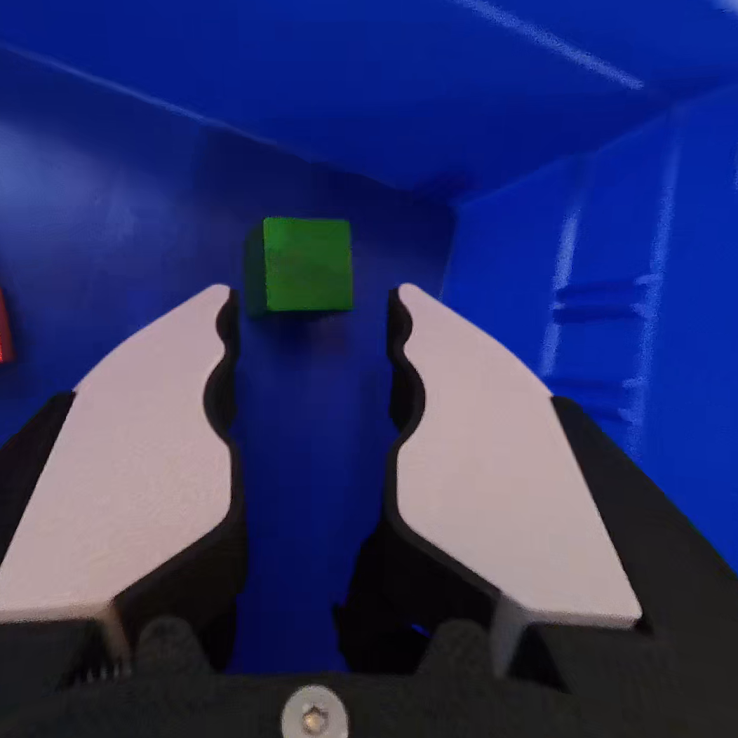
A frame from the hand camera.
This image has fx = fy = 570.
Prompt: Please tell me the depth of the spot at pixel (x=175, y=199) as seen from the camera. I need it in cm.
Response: Roughly 15.8 cm.

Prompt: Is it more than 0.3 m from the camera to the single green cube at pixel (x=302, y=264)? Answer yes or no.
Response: No.

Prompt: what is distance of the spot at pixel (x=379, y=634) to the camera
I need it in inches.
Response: Roughly 7.2 in.

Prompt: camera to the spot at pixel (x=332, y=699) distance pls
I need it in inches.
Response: Roughly 2.1 in.

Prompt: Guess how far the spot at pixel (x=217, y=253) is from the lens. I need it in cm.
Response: Roughly 16.3 cm.

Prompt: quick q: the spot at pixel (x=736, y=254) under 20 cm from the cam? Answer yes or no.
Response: Yes.

